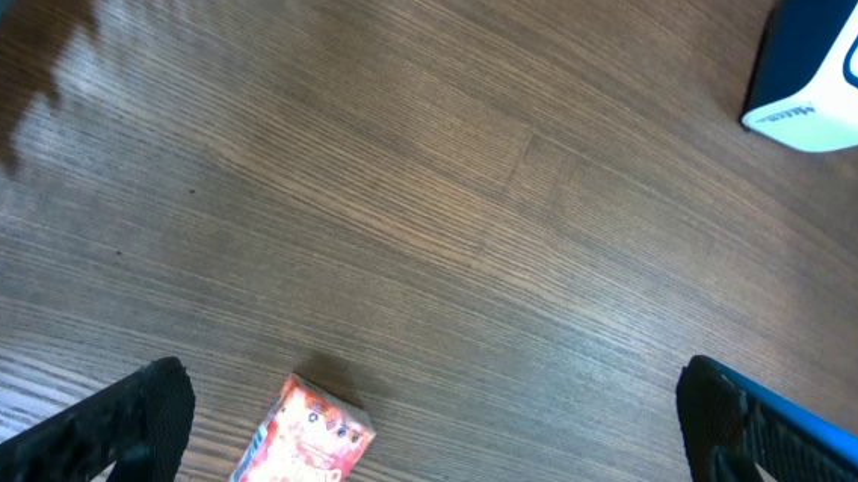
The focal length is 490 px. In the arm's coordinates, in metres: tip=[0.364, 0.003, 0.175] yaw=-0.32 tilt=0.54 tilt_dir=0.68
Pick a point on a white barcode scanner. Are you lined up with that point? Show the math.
White barcode scanner: pixel (834, 88)
Where the gripper would land: (332, 268)
Gap right in the image: about 0.306 m
Gap up in the image: about 0.113 m
Image right, in the arm's axes = (cos(yaw), sin(yaw)) = (cos(-0.32), sin(-0.32)) = (0.949, -0.315)
Image up, in the arm's axes = (-sin(yaw), cos(yaw)) = (0.315, 0.949)
Move = gap right * image right + gap up * image up = 0.306 * (0.949, -0.315) + 0.113 * (0.315, 0.949) = (0.326, 0.011) m
Target = tip + move = (0.364, 0.003) + (0.326, 0.011) = (0.690, 0.014) m
Length of the move = sqrt(0.326^2 + 0.011^2) = 0.326 m
Lined up (within 0.02 m)? 0.326 >= 0.02, so no
